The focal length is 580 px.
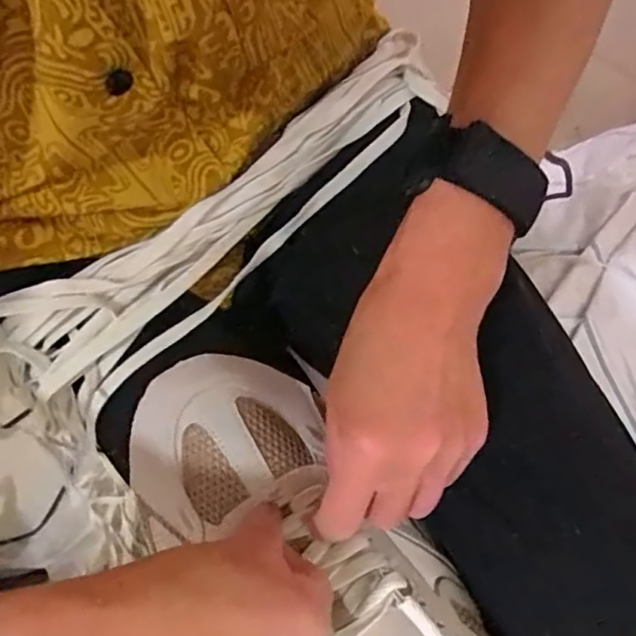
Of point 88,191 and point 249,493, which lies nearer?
point 249,493

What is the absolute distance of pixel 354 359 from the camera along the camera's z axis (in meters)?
0.24

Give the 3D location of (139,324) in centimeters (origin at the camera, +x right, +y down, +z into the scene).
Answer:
(-9.8, 0.4, 31.8)

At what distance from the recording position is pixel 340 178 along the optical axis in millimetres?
340

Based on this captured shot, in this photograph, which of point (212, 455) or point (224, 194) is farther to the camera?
point (224, 194)

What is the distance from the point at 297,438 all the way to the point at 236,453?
0.03 metres

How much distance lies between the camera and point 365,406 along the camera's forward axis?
8.74 inches

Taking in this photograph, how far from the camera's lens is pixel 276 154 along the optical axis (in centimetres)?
32.9

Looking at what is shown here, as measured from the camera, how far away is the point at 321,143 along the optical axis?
0.34 meters

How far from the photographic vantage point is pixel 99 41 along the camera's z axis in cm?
23.6

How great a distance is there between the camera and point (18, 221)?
31.3cm

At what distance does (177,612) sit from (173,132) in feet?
0.77

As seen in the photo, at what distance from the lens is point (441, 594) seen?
259 millimetres

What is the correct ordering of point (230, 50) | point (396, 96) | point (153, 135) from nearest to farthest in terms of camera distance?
point (230, 50) → point (153, 135) → point (396, 96)

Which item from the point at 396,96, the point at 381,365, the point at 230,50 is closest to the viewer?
the point at 381,365

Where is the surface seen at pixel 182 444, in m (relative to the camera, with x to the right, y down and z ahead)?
(-0.067, 0.063, 0.285)

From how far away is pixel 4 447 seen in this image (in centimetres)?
66.2

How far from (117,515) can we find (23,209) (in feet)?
1.39

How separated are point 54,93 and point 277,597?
22.2 centimetres

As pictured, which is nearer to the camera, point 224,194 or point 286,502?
point 286,502

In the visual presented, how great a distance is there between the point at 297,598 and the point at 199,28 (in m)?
0.22

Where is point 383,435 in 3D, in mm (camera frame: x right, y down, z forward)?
(25, 44, 214)

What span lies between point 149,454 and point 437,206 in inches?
7.37
